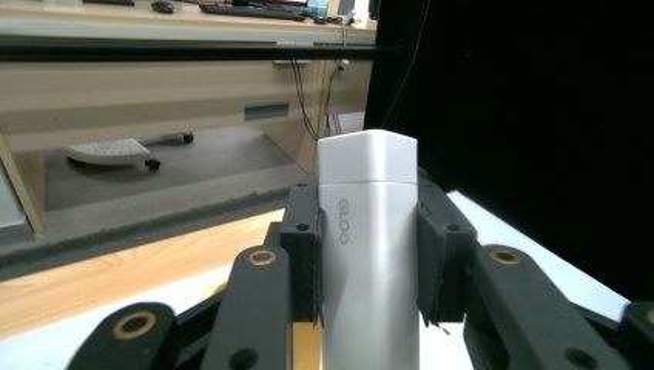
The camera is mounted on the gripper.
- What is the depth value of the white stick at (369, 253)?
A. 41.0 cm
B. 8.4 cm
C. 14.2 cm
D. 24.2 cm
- B
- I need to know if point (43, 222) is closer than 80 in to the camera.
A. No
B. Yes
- B
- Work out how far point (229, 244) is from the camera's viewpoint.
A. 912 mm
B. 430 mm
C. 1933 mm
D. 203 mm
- B
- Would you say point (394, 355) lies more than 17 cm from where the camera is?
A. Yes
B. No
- B
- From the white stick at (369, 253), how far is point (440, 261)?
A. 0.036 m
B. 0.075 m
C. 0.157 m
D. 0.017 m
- D
